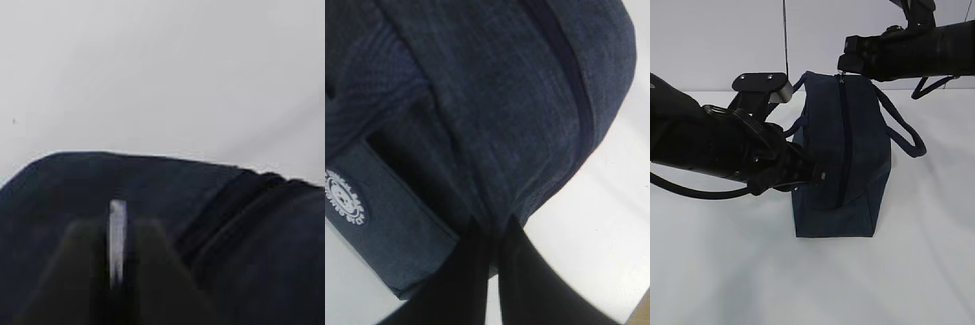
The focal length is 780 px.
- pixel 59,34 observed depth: 524 mm
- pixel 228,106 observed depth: 421 mm
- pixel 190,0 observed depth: 478 mm
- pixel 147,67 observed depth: 467 mm
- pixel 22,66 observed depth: 526 mm
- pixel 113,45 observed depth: 492 mm
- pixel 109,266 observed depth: 104 mm
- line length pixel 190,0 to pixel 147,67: 51 mm
